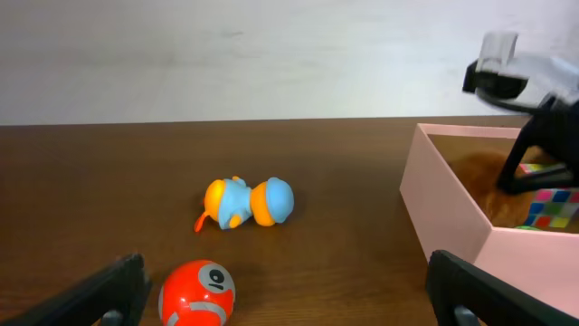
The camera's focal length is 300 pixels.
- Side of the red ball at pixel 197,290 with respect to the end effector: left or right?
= left
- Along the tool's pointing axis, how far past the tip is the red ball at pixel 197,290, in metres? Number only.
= 0.080
